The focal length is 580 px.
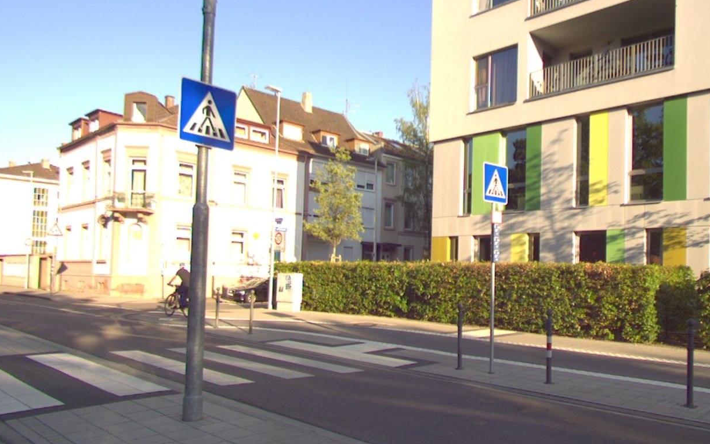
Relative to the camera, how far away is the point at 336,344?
1247 cm

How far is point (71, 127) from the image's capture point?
136ft

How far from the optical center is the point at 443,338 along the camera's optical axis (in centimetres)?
1345

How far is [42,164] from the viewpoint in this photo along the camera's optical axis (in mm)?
67521

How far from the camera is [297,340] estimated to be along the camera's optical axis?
13.1 m

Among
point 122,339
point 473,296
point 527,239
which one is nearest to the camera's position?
point 122,339

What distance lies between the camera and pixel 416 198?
5232 cm

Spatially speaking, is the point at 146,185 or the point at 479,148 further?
the point at 146,185

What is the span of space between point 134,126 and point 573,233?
83.5ft

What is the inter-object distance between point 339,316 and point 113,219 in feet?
63.7

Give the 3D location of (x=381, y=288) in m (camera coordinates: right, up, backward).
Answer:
(0.91, -2.11, -18.82)

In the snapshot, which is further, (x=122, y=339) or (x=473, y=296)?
(x=473, y=296)

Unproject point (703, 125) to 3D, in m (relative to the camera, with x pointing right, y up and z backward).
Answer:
(9.80, 2.64, -15.48)

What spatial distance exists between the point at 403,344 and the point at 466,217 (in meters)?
10.2

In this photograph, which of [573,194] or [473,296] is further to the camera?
[573,194]

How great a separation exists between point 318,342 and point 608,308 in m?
6.77

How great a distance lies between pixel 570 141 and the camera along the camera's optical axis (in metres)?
18.6

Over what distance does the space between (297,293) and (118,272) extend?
15862 mm

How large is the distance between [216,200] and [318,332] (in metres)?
23.0

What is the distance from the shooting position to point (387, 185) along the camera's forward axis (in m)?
50.0

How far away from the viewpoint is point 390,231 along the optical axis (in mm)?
49850

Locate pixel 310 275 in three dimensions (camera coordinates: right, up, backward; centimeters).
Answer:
(-161, -198, -2186)

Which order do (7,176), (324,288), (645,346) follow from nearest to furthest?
(645,346) < (324,288) < (7,176)
